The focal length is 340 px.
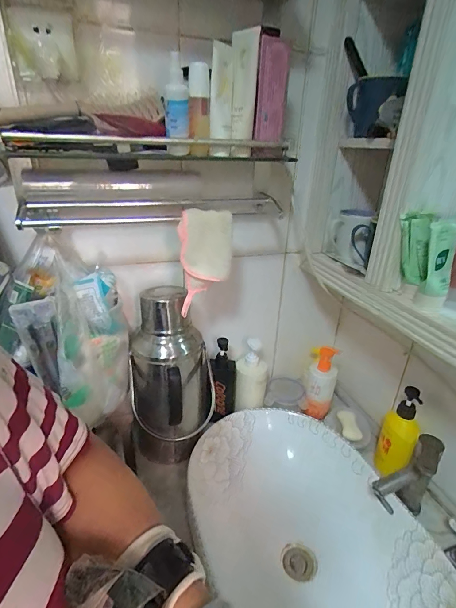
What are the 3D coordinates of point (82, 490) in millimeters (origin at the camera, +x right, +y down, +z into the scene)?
(-141, 180, 330)

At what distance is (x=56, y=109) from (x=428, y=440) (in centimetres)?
89.0

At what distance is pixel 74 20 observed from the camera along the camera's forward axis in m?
0.522

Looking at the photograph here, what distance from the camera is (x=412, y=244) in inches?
22.10

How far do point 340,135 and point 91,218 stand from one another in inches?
20.77

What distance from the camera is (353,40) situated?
1.998ft

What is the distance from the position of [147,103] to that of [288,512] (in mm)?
855

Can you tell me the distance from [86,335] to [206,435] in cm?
36.1

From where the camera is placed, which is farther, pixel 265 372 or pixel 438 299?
pixel 265 372

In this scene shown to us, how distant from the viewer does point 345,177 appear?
752 mm

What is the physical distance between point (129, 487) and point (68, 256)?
1.403 feet

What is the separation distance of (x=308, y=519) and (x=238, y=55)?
890mm

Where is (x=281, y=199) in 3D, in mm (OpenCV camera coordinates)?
(115, -223, 729)

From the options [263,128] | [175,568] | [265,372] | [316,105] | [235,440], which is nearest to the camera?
[175,568]

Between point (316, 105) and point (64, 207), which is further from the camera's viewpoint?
point (316, 105)

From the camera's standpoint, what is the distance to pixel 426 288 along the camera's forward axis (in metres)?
0.523

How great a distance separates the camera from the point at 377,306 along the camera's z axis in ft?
2.033

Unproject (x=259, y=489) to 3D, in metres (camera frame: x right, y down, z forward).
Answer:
(0.071, 0.423, 0.779)

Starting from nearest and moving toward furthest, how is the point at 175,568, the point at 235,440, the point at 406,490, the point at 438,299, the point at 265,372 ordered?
the point at 175,568 < the point at 438,299 < the point at 406,490 < the point at 235,440 < the point at 265,372

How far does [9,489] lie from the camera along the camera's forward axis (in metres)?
0.249

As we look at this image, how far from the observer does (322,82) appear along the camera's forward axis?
2.227ft

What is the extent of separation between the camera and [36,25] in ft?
1.680

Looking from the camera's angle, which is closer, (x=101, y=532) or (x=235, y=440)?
(x=101, y=532)
